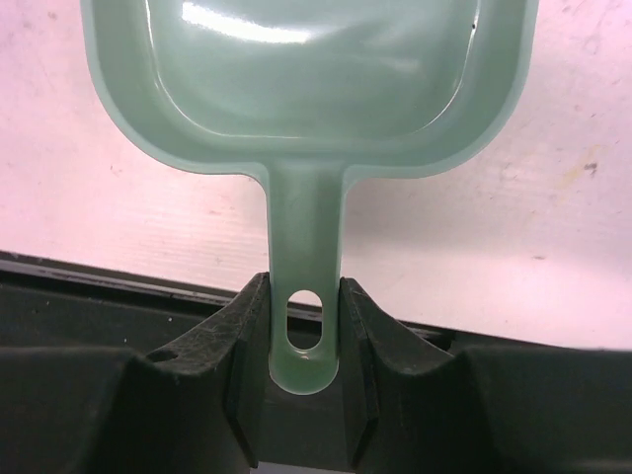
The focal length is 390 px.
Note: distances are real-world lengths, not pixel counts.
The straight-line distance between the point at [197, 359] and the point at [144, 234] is 14cm.
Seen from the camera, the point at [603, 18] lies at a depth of 15cm.
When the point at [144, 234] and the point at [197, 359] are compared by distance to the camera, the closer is the point at [197, 359].
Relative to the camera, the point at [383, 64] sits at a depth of 14cm.
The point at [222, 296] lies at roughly 22cm from the camera.
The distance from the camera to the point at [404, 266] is 20cm.
